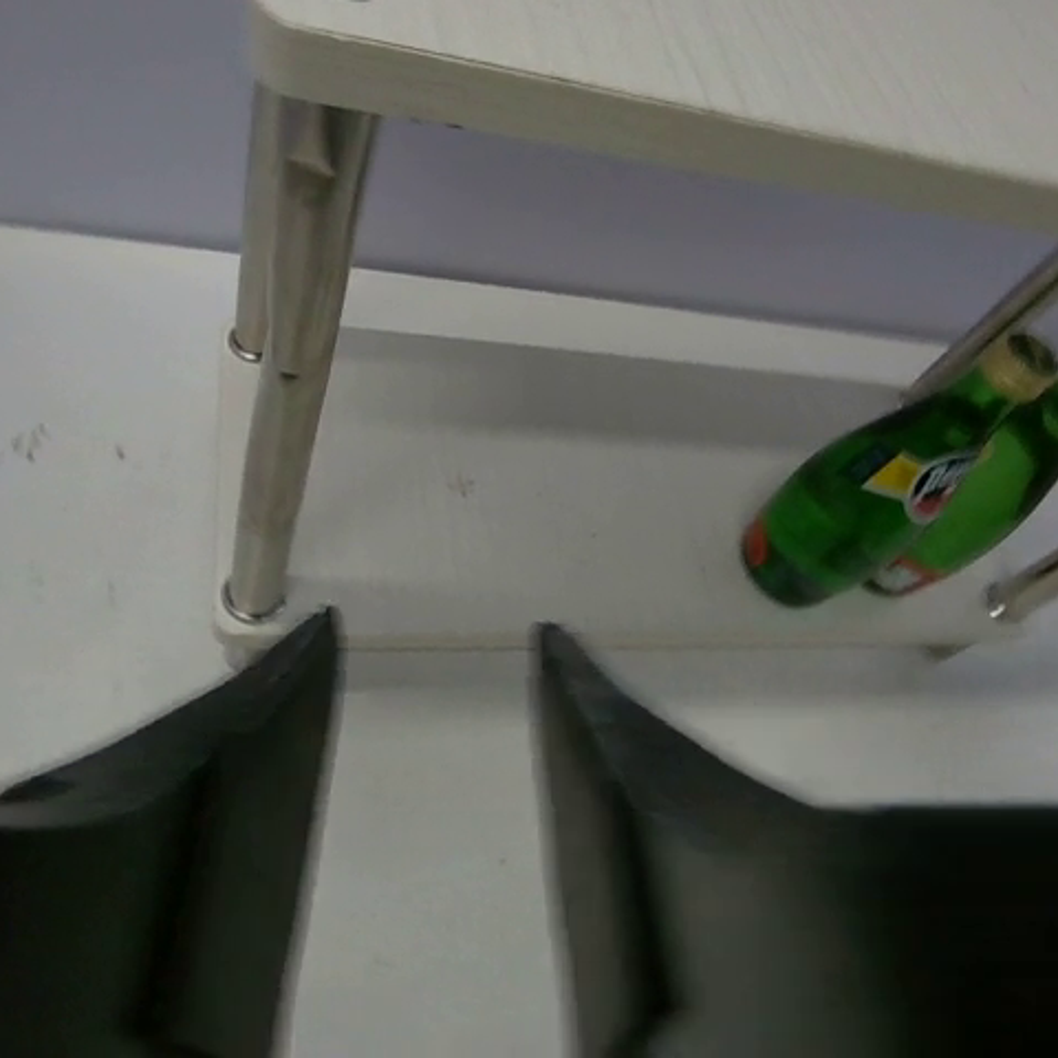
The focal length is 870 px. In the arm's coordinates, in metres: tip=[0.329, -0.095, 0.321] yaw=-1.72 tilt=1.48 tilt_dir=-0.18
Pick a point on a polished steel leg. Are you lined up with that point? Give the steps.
Polished steel leg: at (327, 142)
Where the gripper would land if lowered vertically: (265, 930)
Offset right in the image ~ -0.032 m (measured parallel to the ground, though from here the point appears right of the landing spot)
Offset up in the image ~ 0.113 m
Image right, in the arm's axes = (cos(yaw), sin(yaw)) = (cos(-1.72), sin(-1.72)) = (-0.149, -0.989)
Image up, in the arm's axes = (-sin(yaw), cos(yaw)) = (0.989, -0.149)
Move = offset right * image right + offset up * image up = -0.032 * (-0.149, -0.989) + 0.113 * (0.989, -0.149) = (0.117, 0.015) m
Target = tip + move = (0.329, -0.095) + (0.117, 0.015) = (0.446, -0.080) m
Length of the move = sqrt(0.117**2 + 0.015**2) = 0.118 m
Lined up (within 0.02 m)? 0.118 >= 0.02, so no
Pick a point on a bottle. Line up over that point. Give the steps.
Bottle: at (865, 494)
Where the gripper would land if lowered vertically: (265, 930)
Offset right in the image ~ 0.243 m
Offset up in the image ~ 0.180 m
Image right, in the arm's axes = (cos(yaw), sin(yaw)) = (cos(-1.72), sin(-1.72)) = (-0.149, -0.989)
Image up, in the arm's axes = (-sin(yaw), cos(yaw)) = (0.989, -0.149)
Move = offset right * image right + offset up * image up = 0.243 * (-0.149, -0.989) + 0.180 * (0.989, -0.149) = (0.142, -0.267) m
Target = tip + move = (0.329, -0.095) + (0.142, -0.267) = (0.471, -0.362) m
Length of the move = sqrt(0.142**2 + (-0.267)**2) = 0.302 m
Lined up to begin with (within 0.02 m)? 0.302 >= 0.02, so no
